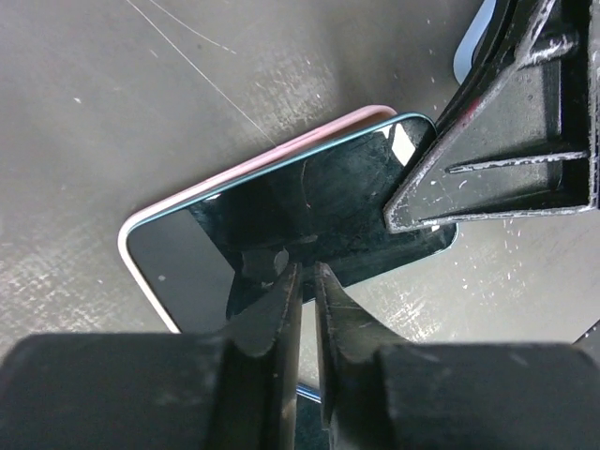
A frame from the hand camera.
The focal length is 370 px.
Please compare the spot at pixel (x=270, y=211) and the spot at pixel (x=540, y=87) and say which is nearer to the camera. The spot at pixel (x=540, y=87).
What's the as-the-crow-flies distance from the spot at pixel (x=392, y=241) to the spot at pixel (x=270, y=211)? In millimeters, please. 62 mm.
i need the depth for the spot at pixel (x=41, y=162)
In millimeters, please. 151 mm.
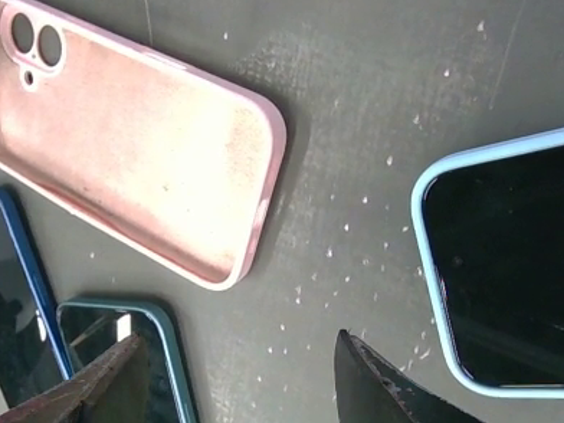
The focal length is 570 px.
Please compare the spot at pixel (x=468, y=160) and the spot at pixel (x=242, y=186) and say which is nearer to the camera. The spot at pixel (x=468, y=160).
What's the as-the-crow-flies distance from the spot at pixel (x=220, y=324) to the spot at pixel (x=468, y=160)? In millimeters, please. 122 mm.
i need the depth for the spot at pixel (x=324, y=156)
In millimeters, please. 192 mm.
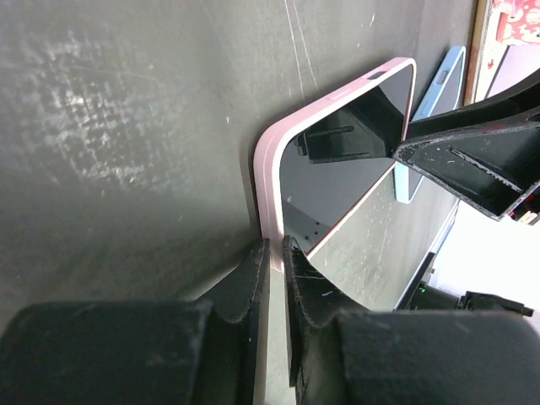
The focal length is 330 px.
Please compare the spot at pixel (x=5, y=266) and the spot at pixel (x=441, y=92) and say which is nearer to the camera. The spot at pixel (x=5, y=266).
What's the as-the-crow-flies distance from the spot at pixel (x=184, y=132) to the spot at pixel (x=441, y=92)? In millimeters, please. 267 mm.
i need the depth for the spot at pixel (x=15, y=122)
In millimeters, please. 68 mm.
